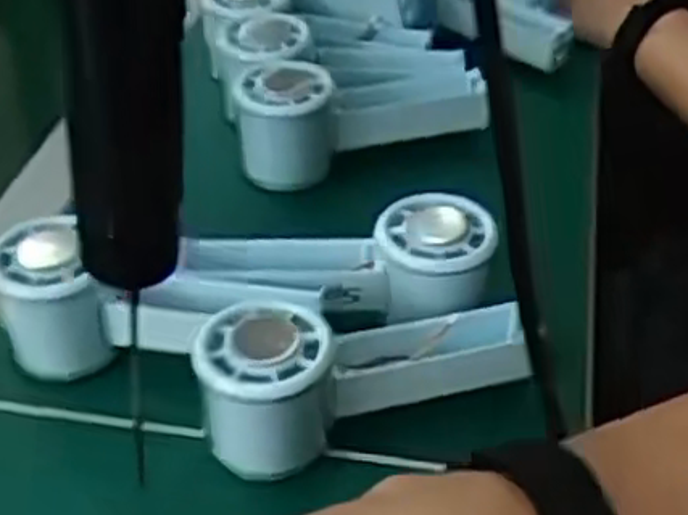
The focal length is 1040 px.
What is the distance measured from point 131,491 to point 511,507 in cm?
23.8

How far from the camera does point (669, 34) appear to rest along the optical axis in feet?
2.189

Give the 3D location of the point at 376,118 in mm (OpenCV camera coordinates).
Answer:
(19, -83, 621)

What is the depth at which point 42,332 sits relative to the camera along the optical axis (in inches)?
18.88

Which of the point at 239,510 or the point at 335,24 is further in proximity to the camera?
the point at 335,24

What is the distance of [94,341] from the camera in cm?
48.5

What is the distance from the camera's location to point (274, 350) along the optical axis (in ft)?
1.391

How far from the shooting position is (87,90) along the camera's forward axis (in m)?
0.312

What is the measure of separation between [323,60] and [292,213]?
0.316 ft

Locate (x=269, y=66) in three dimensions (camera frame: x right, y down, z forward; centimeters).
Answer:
(-4.4, -11.4, 62.8)

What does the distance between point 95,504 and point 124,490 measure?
0.019 metres

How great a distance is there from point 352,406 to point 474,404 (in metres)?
0.057

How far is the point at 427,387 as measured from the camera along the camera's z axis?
463 millimetres

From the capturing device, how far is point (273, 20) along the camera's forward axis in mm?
677

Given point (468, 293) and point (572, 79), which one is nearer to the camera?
point (468, 293)

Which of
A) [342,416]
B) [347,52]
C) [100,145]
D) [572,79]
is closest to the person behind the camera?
[100,145]

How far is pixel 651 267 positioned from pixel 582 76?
16.1 centimetres

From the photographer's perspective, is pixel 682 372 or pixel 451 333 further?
pixel 682 372

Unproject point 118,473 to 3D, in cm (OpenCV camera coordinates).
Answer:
(-10.5, 10.1, 48.8)

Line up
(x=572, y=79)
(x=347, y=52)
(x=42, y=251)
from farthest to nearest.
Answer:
(x=572, y=79) > (x=347, y=52) > (x=42, y=251)

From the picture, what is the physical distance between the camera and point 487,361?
458 millimetres

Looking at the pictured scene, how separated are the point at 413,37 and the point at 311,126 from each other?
123 millimetres

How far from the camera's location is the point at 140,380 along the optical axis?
1.582 feet
